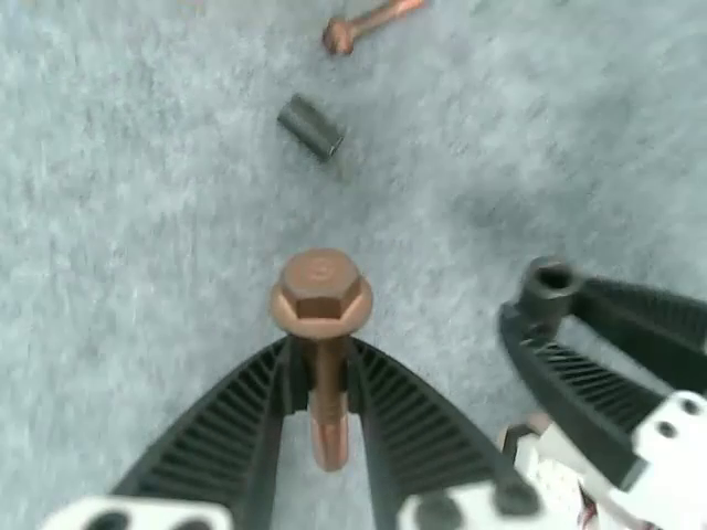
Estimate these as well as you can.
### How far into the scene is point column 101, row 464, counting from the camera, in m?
0.235 meters

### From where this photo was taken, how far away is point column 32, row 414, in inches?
8.9 inches

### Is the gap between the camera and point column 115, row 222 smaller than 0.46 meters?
yes

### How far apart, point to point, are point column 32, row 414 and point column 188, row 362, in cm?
6.9 centimeters

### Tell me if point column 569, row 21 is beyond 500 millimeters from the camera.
no

